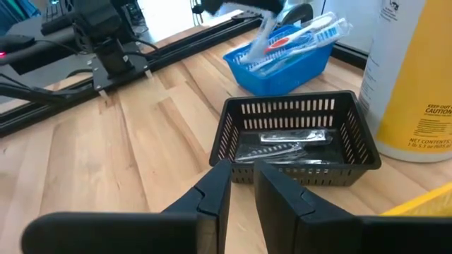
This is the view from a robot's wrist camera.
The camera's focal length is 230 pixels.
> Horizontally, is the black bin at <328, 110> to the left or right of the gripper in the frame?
right
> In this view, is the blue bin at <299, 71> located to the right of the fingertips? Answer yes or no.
yes
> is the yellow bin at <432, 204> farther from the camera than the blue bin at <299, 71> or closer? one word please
closer
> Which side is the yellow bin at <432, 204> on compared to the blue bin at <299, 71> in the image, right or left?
right
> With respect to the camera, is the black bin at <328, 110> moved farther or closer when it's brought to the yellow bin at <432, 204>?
closer
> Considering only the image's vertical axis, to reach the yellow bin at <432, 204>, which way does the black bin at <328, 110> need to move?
down
